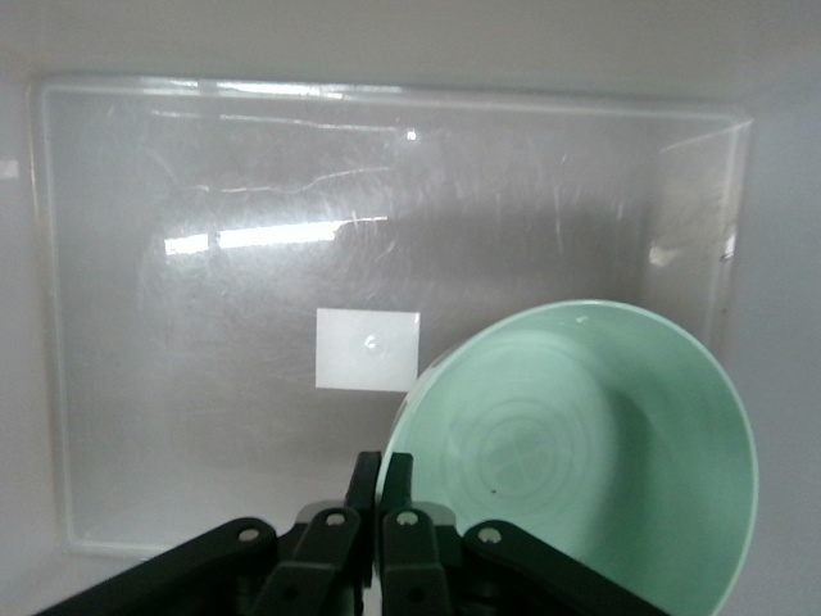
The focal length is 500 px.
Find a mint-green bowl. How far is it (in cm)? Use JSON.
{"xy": [583, 422], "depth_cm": 19.6}
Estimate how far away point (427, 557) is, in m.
0.10
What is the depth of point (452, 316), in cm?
21.5
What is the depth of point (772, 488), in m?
0.22
